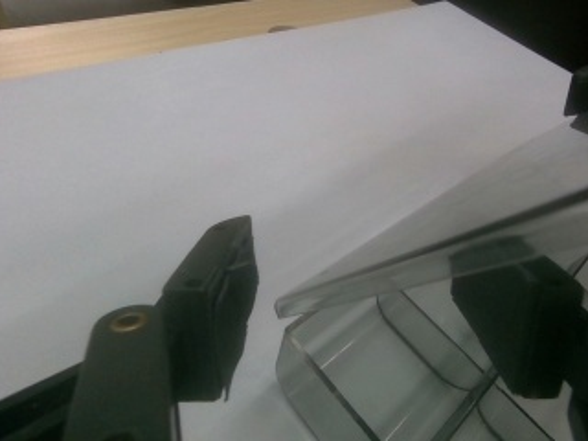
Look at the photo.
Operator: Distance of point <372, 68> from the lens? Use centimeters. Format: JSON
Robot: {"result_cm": 35.6}
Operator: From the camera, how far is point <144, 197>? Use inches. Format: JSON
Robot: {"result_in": 8.5}
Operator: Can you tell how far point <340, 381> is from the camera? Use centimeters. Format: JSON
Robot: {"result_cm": 16.8}
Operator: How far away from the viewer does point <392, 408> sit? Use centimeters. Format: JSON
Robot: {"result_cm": 16.4}
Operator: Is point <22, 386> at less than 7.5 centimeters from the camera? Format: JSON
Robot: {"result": false}
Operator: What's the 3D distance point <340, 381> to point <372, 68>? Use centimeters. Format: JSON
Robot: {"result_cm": 28.2}
